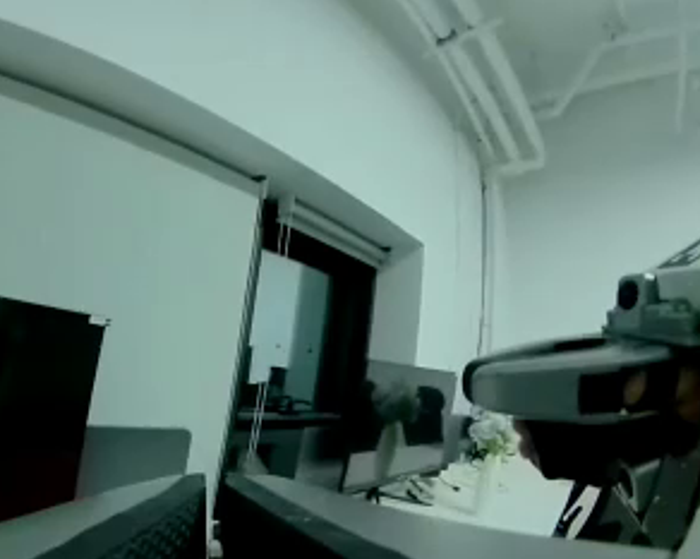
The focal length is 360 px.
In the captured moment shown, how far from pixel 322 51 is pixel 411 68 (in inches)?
36.83

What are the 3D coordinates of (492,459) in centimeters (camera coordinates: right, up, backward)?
(54.4, -62.1, -128.0)

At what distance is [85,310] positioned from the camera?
2.361 ft

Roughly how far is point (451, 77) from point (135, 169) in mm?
2008

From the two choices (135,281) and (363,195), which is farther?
(363,195)

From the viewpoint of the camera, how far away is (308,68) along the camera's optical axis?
4.242 feet

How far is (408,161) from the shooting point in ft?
6.19

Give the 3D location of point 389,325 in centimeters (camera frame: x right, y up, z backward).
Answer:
(20.2, -22.6, -189.7)

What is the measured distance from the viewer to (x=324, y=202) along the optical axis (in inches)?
57.25

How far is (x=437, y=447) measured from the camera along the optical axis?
144.6 cm

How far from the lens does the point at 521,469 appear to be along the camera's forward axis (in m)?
2.01

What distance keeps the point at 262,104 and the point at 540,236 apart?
8.698 ft

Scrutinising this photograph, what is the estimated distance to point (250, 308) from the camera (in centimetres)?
118.6

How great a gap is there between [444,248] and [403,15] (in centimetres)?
131.5

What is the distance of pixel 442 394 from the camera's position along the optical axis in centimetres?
143.0

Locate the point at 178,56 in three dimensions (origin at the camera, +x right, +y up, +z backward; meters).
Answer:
(-0.414, 0.623, -0.828)

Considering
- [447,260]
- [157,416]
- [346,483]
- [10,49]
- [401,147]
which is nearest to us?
[10,49]

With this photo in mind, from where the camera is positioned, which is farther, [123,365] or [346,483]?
[346,483]

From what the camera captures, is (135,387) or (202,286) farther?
(202,286)

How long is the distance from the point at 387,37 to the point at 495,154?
1.46 meters

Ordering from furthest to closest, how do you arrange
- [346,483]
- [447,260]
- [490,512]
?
[447,260] > [490,512] > [346,483]

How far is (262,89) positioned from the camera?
1079mm

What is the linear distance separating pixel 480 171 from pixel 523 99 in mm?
763
